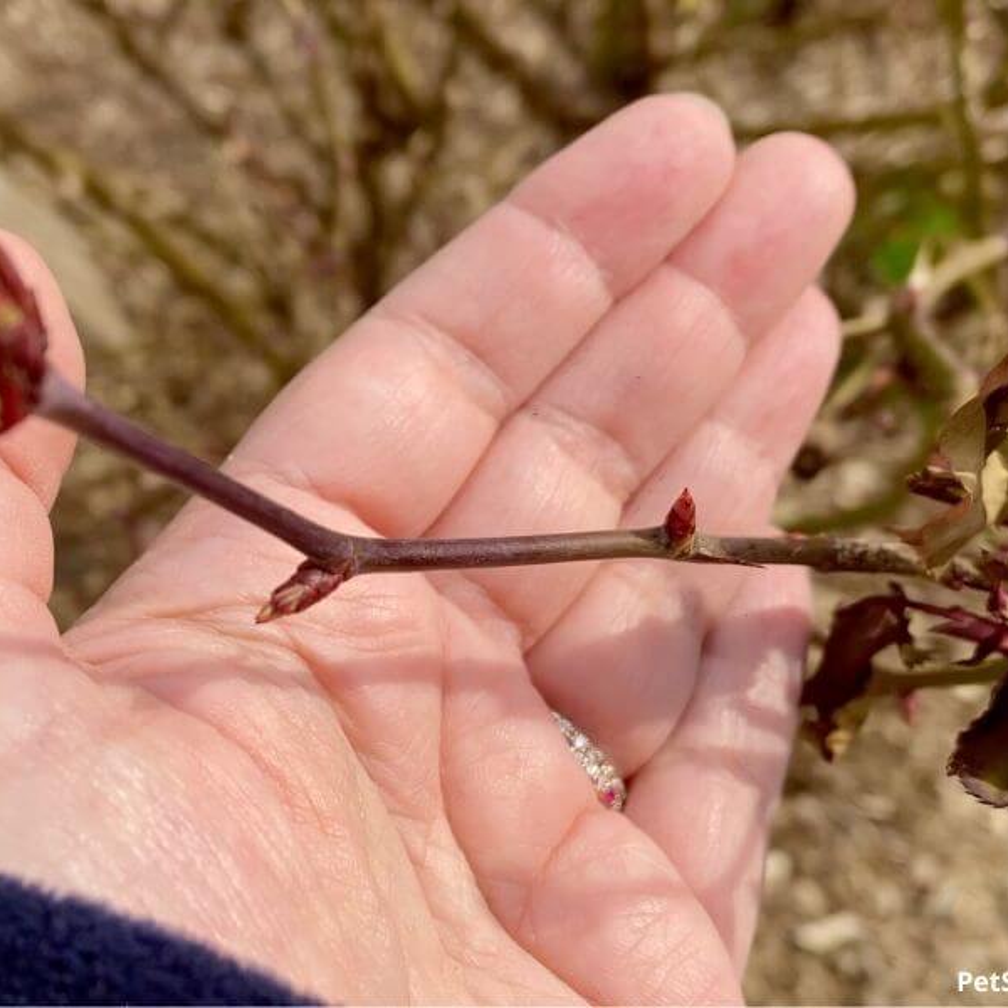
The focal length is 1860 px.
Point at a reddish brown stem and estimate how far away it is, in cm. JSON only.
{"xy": [447, 553], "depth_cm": 20.1}
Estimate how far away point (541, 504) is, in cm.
27.2
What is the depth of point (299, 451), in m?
0.256
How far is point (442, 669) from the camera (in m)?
0.250
